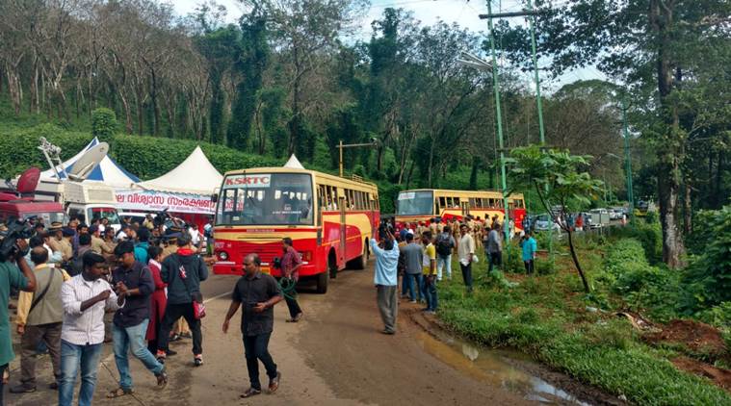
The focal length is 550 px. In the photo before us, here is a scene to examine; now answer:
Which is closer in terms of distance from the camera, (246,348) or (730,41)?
(246,348)

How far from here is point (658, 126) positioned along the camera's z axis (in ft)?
69.1

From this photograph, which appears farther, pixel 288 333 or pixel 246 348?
pixel 288 333

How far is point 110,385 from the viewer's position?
6.80m

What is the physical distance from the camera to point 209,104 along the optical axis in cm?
5291

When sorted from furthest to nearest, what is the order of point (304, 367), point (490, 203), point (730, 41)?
1. point (490, 203)
2. point (730, 41)
3. point (304, 367)

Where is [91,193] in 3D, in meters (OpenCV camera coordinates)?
(-9.59, -0.32, 19.28)

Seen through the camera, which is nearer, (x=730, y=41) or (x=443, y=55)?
(x=730, y=41)

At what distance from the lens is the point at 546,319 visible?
410 inches

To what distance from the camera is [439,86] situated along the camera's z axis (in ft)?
144

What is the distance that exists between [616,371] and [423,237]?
596cm

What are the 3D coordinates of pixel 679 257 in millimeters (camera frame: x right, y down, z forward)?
(12651, 2193, 22234)

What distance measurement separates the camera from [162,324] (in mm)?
7316

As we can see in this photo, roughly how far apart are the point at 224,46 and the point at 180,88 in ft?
30.4

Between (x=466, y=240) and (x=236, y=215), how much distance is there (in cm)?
539

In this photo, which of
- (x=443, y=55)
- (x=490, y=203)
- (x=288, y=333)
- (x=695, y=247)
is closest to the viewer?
(x=288, y=333)

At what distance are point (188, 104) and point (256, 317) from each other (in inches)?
1917

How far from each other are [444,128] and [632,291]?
3516 centimetres

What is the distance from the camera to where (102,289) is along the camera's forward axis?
5422 millimetres

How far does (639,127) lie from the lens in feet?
73.4

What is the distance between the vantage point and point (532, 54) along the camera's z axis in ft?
70.5

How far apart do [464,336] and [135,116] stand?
2056 inches

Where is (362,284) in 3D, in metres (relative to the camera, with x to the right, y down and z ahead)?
(-0.08, 2.31, 15.68)
